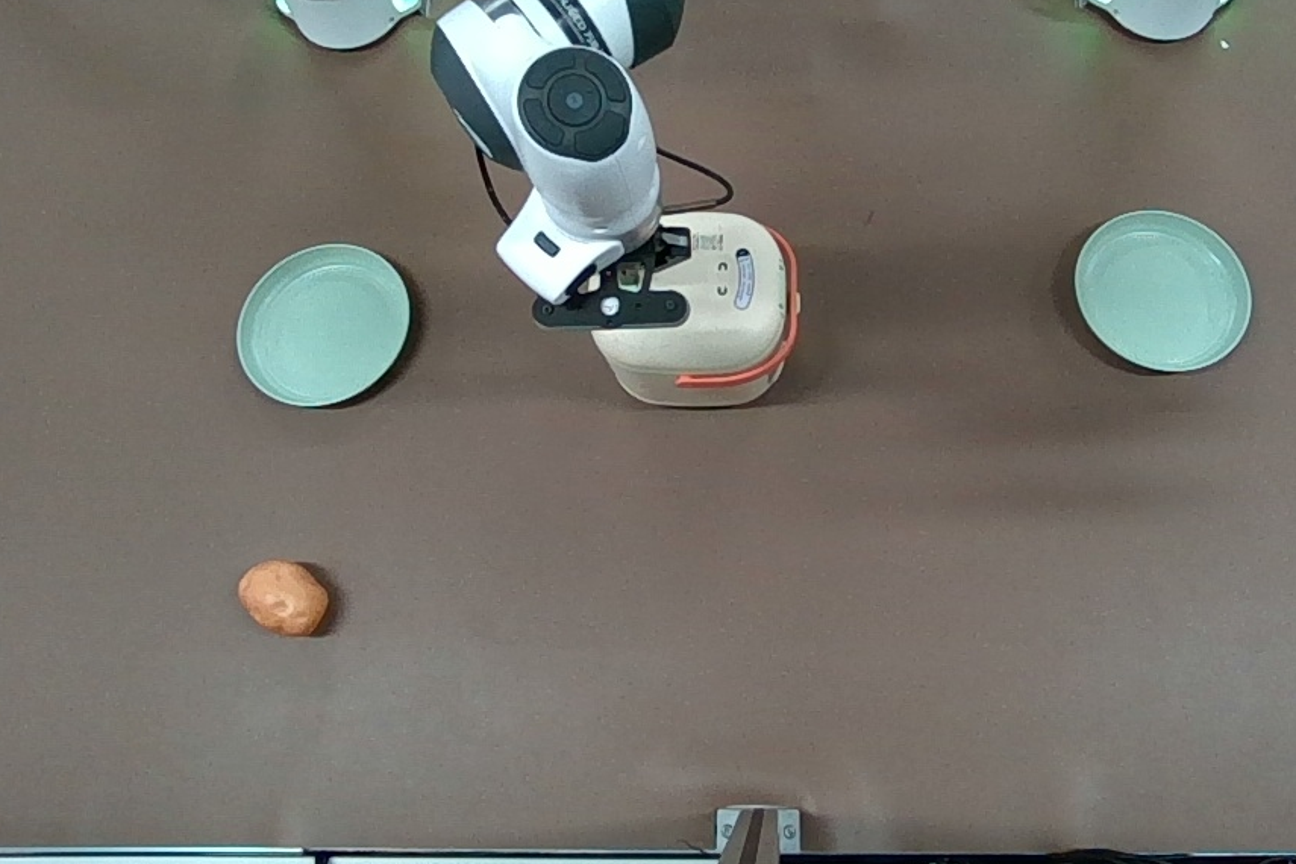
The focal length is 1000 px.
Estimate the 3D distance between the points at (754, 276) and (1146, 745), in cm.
60.0
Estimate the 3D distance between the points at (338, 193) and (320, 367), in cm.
22.8
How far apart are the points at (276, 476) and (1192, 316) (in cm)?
104.0
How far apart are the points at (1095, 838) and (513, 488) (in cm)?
68.1
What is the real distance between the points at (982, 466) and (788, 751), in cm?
36.0
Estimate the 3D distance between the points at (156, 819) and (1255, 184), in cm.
138.0
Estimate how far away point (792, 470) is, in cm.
109.0
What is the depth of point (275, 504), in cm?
109.2
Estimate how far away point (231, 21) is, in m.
1.31
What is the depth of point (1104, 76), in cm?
126.3
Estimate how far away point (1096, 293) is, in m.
1.15
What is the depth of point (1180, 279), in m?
1.15
